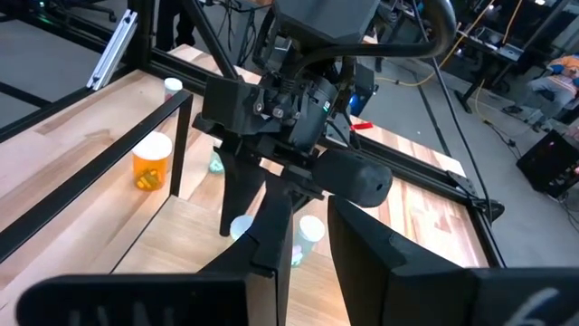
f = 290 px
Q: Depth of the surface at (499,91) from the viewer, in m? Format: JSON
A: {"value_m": 3.78}
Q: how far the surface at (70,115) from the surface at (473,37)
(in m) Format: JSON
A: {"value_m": 4.06}
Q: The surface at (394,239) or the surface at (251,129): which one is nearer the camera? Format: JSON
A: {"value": "surface at (394,239)"}
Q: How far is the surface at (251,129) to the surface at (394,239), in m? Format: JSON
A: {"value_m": 0.15}
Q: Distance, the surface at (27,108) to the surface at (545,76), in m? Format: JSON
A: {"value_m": 4.88}
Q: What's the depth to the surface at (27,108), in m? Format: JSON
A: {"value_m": 1.45}
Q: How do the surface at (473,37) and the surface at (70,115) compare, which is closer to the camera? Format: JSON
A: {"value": "surface at (70,115)"}
